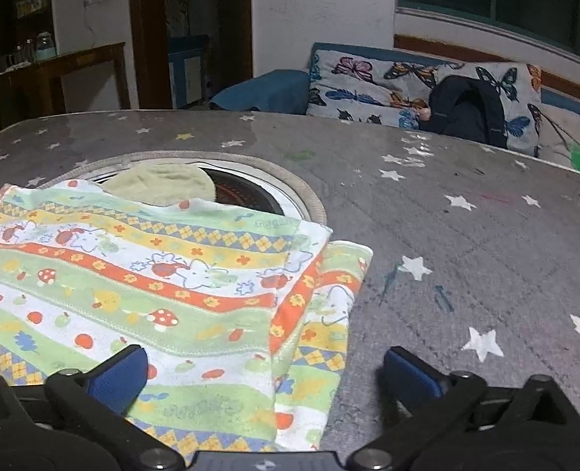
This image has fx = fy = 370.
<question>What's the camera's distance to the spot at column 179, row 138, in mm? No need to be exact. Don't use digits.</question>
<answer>four hundred nineteen millimetres</answer>
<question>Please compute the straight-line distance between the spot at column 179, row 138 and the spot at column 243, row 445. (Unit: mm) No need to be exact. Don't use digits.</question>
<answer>three hundred ninety-two millimetres</answer>
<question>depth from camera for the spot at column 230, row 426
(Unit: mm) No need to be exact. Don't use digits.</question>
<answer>one hundred three millimetres</answer>
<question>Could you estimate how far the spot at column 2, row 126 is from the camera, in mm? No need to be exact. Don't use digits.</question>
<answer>two thousand two hundred seventeen millimetres</answer>
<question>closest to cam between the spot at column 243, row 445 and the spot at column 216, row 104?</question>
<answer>the spot at column 243, row 445</answer>
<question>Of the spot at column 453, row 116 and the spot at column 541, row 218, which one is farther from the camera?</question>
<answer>the spot at column 453, row 116</answer>
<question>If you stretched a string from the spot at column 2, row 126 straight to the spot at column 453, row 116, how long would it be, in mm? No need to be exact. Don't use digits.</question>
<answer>three thousand two hundred seven millimetres</answer>
